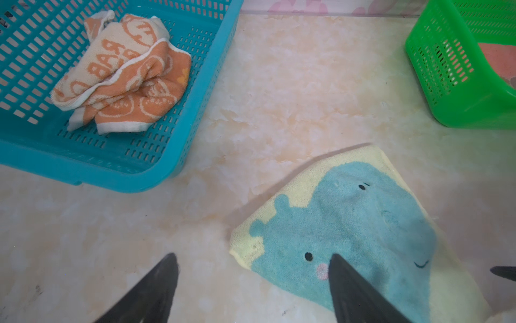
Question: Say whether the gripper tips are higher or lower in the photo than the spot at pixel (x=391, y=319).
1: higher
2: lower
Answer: 1

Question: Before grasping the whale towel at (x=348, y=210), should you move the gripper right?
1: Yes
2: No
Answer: 1

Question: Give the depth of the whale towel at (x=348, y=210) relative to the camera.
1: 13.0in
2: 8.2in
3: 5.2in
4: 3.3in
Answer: 2

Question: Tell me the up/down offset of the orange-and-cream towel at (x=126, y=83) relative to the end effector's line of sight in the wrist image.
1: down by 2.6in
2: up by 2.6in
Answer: 2

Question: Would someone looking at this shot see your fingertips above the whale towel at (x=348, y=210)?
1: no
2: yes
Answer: 1

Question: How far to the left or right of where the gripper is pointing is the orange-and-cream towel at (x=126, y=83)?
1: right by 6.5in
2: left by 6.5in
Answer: 2

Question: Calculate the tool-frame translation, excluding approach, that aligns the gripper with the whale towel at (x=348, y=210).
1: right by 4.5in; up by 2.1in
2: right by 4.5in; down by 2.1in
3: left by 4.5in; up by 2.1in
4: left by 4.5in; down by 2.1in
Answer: 2

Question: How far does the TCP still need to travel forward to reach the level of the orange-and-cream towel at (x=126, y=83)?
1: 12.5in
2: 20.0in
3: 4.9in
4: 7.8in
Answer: 4

